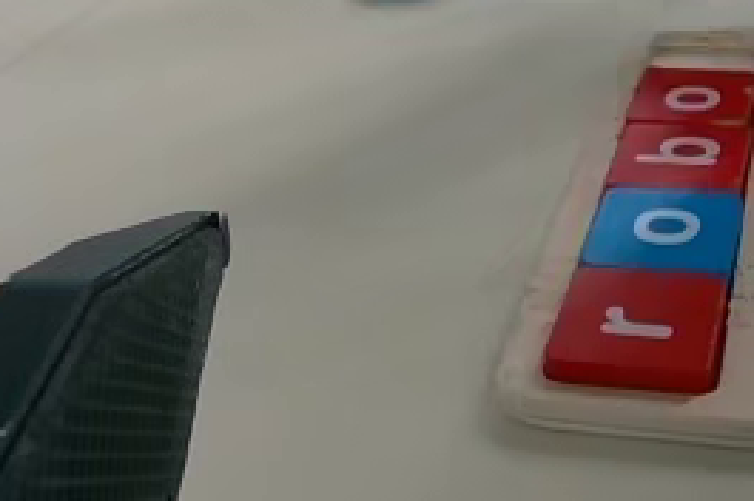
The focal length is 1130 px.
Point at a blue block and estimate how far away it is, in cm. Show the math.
Location: (661, 231)
Edge pixels: (593, 223), (737, 236)
Span in the image = √((737 - 593)² + (236 - 223)²) = 145 px
Physical span ≈ 3.4 cm
Distance from the camera = focal length × physical span / span in the image = 1130 × 3.4 / 145 = 26.5 cm
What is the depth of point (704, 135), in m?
0.298
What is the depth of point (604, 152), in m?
0.310
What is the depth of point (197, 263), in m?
0.095
